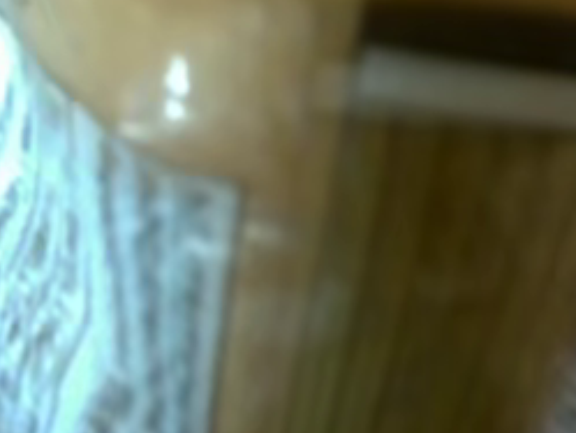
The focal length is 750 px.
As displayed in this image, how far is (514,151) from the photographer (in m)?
0.08

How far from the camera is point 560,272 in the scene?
93 mm

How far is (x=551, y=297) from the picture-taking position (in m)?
0.10

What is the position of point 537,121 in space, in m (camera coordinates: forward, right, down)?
(0.082, 0.027, -0.010)

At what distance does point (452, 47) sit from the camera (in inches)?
3.12

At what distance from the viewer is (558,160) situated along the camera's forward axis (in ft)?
0.28

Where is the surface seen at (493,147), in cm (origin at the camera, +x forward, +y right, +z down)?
(8.0, 2.2, -0.7)

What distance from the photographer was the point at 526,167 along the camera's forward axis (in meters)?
0.08

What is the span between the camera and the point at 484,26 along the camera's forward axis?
0.08m

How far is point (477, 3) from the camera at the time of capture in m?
0.08

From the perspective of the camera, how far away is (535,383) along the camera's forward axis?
0.10 m
